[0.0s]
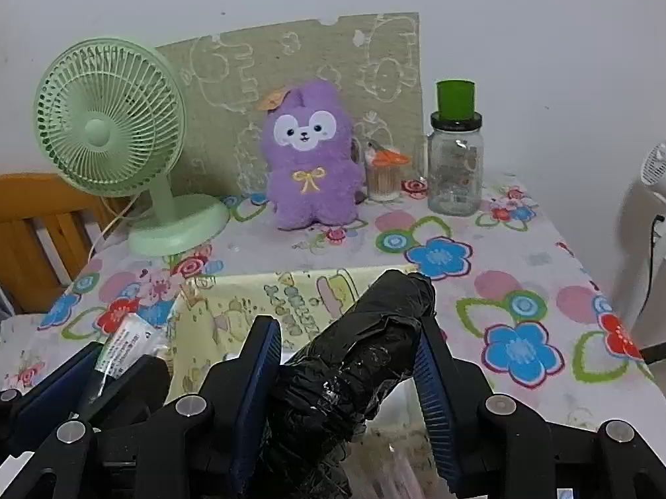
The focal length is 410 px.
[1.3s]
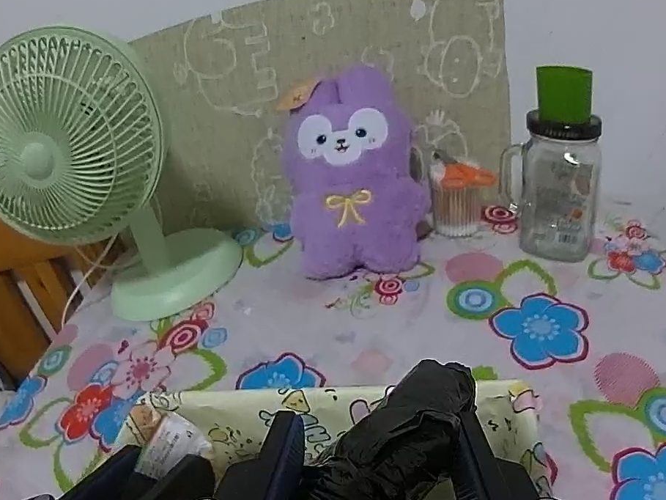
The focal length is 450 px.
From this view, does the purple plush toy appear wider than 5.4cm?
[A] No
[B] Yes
[B] Yes
